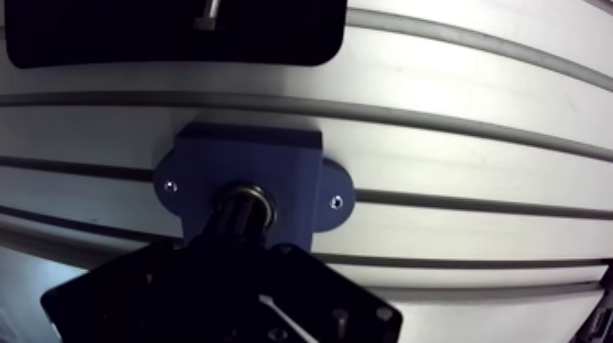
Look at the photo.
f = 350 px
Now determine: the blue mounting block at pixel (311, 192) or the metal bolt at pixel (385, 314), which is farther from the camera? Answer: The blue mounting block.
